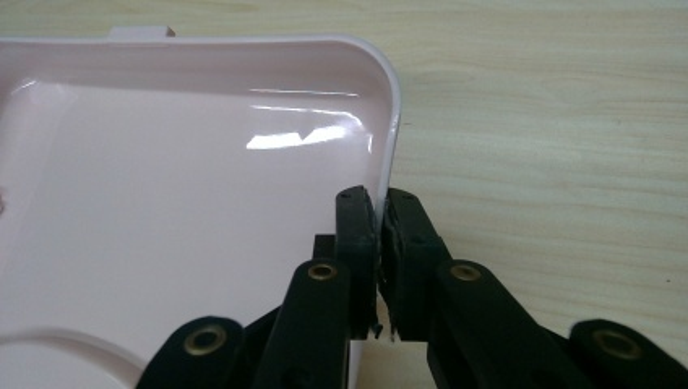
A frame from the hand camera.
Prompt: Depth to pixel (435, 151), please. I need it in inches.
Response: The camera is 8.5 inches from pixel (435, 151).

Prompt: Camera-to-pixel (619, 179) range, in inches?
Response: I'd say 7.3 inches.

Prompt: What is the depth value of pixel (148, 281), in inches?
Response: Approximately 7.2 inches.

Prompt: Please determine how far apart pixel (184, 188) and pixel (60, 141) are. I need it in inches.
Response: Best guess: 3.4 inches.

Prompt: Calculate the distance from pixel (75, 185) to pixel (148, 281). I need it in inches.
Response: It comes to 2.9 inches.

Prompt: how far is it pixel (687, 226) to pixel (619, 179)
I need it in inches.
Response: Estimated: 1.4 inches.

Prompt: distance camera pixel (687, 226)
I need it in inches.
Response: It's 6.9 inches away.

